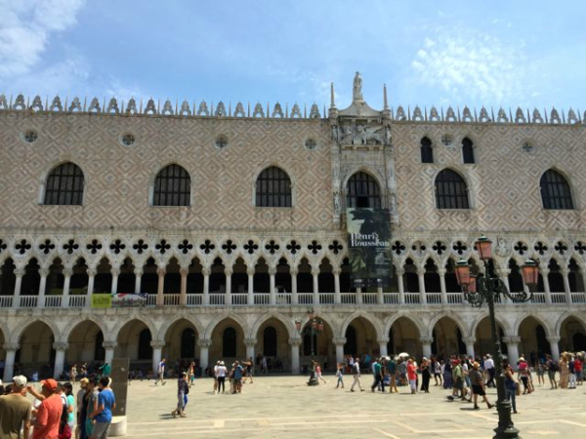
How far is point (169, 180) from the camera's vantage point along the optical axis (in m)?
24.4

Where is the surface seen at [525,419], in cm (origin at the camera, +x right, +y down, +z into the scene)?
(446, 384, 962)

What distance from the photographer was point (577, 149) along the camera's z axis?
26.4m

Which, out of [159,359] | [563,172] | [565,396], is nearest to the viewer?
[565,396]

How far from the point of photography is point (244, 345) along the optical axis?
24.3 m

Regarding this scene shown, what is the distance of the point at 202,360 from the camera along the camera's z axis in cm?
2189

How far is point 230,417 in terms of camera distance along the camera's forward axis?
1045cm

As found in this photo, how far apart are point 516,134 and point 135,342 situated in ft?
72.4

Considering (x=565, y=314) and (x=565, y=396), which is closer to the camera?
(x=565, y=396)

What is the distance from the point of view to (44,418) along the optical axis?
5312mm

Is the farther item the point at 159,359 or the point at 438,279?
the point at 438,279

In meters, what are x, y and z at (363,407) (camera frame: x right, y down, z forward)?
(1.65, 4.38, 11.71)

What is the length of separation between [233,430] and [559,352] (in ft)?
69.6

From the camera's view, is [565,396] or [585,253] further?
[585,253]

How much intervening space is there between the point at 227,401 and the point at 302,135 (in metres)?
15.3

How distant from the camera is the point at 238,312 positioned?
22.5 meters

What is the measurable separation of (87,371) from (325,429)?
1667 centimetres

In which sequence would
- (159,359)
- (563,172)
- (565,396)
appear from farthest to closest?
(563,172) → (159,359) → (565,396)

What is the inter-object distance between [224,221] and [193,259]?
2.33 metres

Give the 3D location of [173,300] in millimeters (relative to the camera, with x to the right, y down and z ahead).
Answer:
(-5497, 3747, 23078)

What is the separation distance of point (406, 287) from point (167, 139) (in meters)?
14.2

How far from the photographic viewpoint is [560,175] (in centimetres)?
2625

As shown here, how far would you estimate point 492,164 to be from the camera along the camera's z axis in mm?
25766
